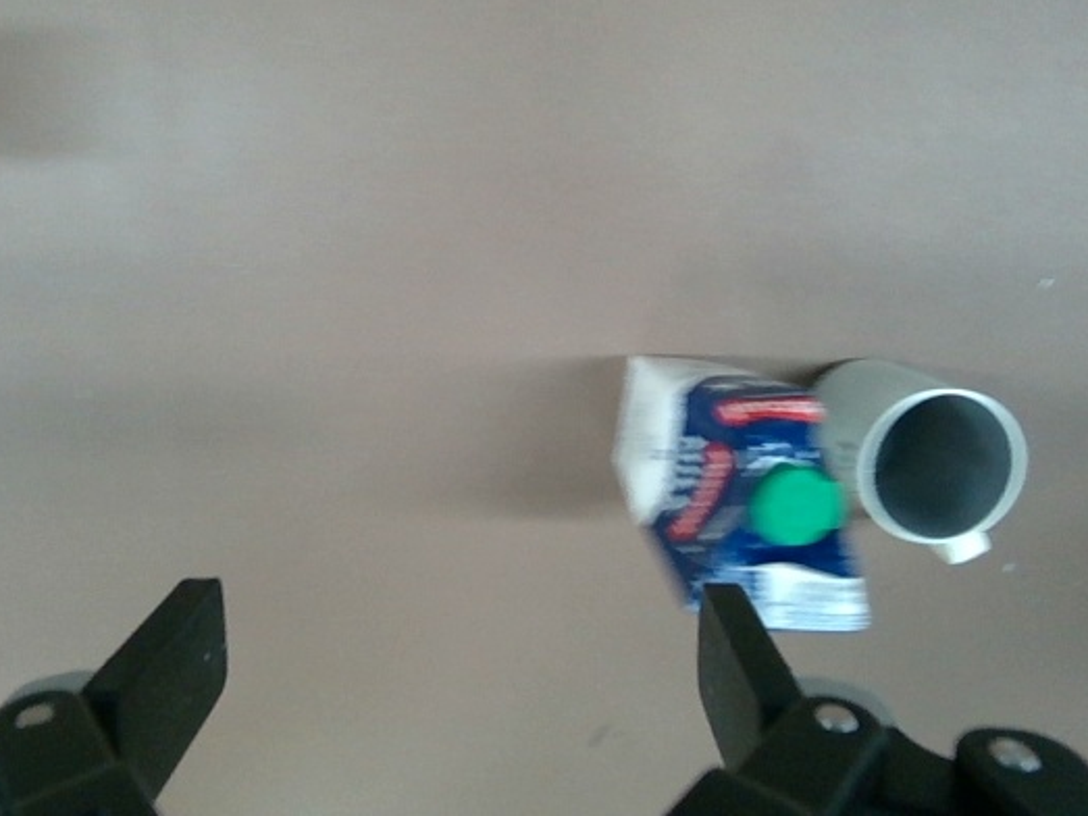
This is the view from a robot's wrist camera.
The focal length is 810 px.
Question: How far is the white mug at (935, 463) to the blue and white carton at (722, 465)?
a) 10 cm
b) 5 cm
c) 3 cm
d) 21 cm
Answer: d

